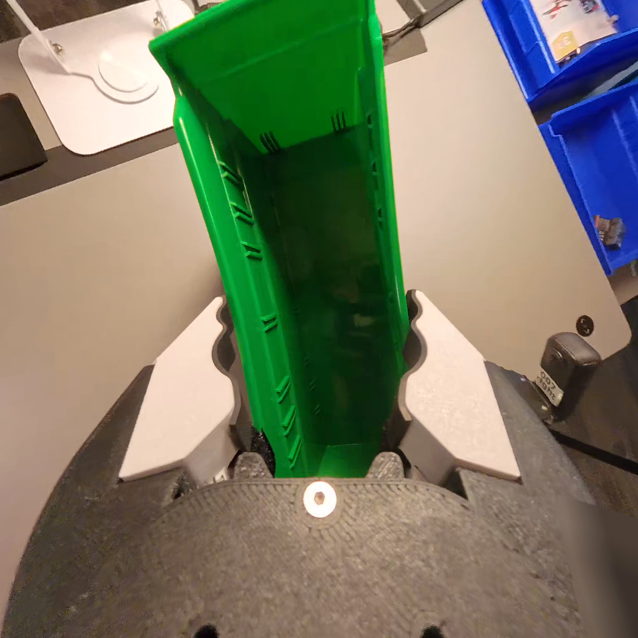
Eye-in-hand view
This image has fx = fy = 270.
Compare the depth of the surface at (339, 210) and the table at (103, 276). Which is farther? the table at (103, 276)
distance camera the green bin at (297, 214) 21.8cm
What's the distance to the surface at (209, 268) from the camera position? 36.6cm
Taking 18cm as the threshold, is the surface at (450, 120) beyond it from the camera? yes
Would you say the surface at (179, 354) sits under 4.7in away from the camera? yes
